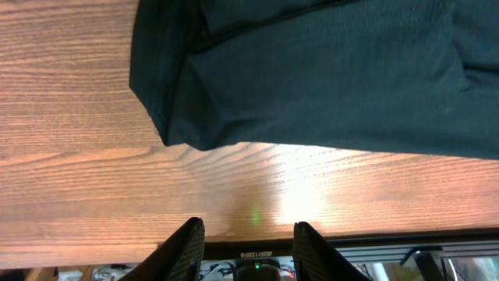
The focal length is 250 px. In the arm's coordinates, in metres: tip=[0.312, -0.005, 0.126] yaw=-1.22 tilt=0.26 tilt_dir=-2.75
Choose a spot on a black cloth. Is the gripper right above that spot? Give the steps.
Black cloth: at (355, 74)
Going straight down, the gripper lands at: (247, 70)
Offset right in the image: about 0.085 m
Offset up in the image: about -0.003 m
Image right, in the arm's axes = (cos(yaw), sin(yaw)) = (cos(-1.22), sin(-1.22)) = (0.344, -0.939)
Image up, in the arm's axes = (-sin(yaw), cos(yaw)) = (0.939, 0.344)
Move = offset right * image right + offset up * image up = 0.085 * (0.344, -0.939) + (-0.003) * (0.939, 0.344) = (0.026, -0.081) m
Goal = tip + move = (0.312, -0.005) + (0.026, -0.081) = (0.338, -0.086) m
Distance to move = sqrt(0.026^2 + (-0.081)^2) = 0.085 m
Lined up (within 0.02 m)? 0.085 >= 0.02, so no
